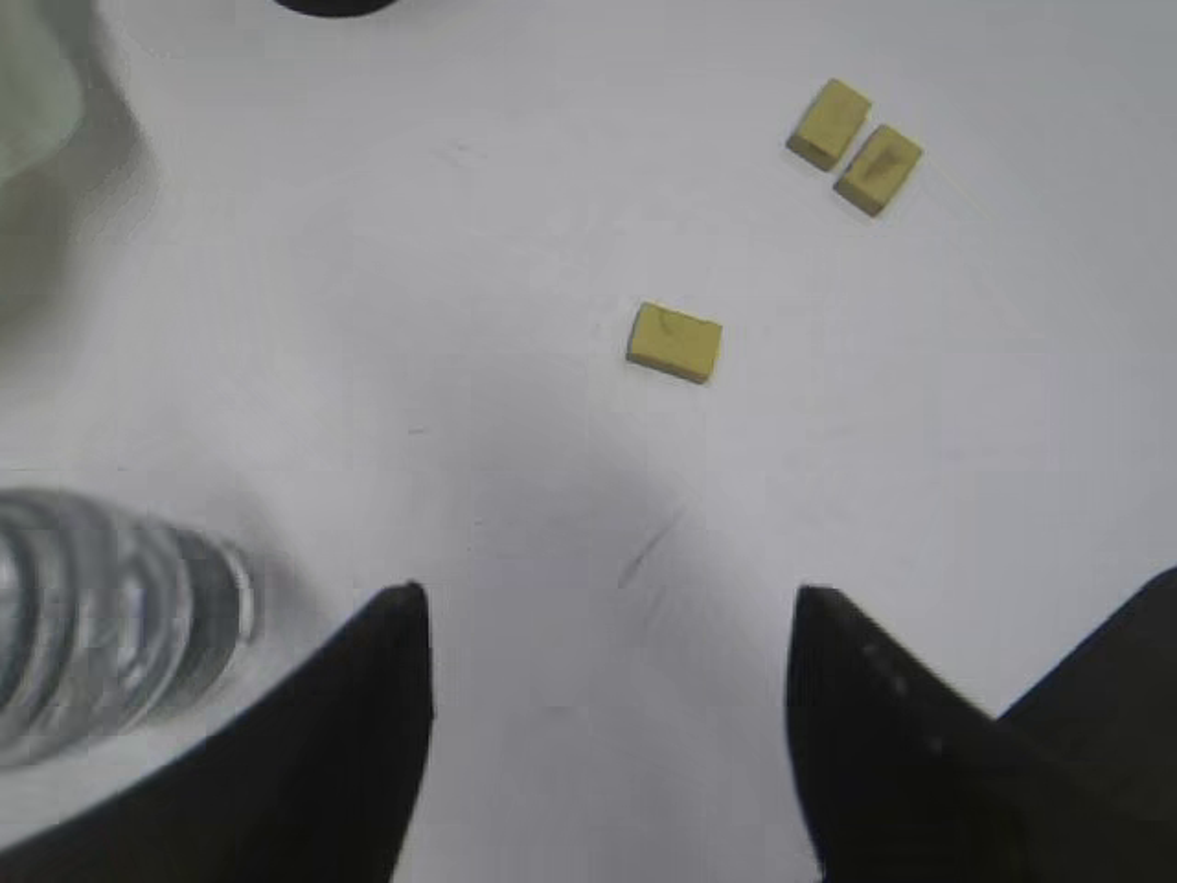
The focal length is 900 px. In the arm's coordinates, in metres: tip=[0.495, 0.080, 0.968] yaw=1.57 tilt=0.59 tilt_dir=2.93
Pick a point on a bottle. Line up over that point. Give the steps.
Bottle: at (129, 611)
Going straight down, the gripper lands at: (520, 626)
Gap right in the image ≈ -0.088 m
Gap up in the image ≈ 0.007 m
Image right, in the arm's axes = (cos(yaw), sin(yaw)) = (cos(1.57), sin(1.57)) = (0.001, 1.000)
Image up, in the arm's axes = (-sin(yaw), cos(yaw)) = (-1.000, 0.001)
Move = gap right × image right + gap up × image up = -0.088 × (0.001, 1.000) + 0.007 × (-1.000, 0.001) = (-0.007, -0.088) m
New position = tip + move = (0.495, 0.080) + (-0.007, -0.088) = (0.488, -0.008) m
Length of the move = √((-0.007)² + (-0.088)²) = 0.088 m
Already lined up (within 0.02 m)? 0.088 ≥ 0.02, so no
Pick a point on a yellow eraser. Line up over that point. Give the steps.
Yellow eraser: at (672, 341)
Going straight down, the gripper lands at: (520, 626)
Gap right in the image ≈ 0.053 m
Gap up in the image ≈ 0.102 m
Image right, in the arm's axes = (cos(yaw), sin(yaw)) = (cos(1.57), sin(1.57)) = (0.001, 1.000)
Image up, in the arm's axes = (-sin(yaw), cos(yaw)) = (-1.000, 0.001)
Move = gap right × image right + gap up × image up = 0.053 × (0.001, 1.000) + 0.102 × (-1.000, 0.001) = (-0.102, 0.053) m
New position = tip + move = (0.495, 0.080) + (-0.102, 0.053) = (0.393, 0.133) m
Length of the move = √((-0.102)² + 0.053²) = 0.115 m
Already lined up (within 0.02 m)? 0.115 ≥ 0.02, so no
